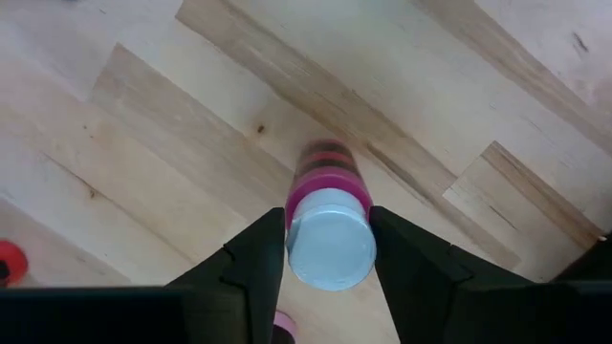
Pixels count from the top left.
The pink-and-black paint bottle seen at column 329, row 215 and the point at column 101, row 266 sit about 20 cm from each other.
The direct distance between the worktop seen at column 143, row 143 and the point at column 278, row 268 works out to 14 cm.
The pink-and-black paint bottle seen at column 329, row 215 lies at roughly 9 cm from the camera.
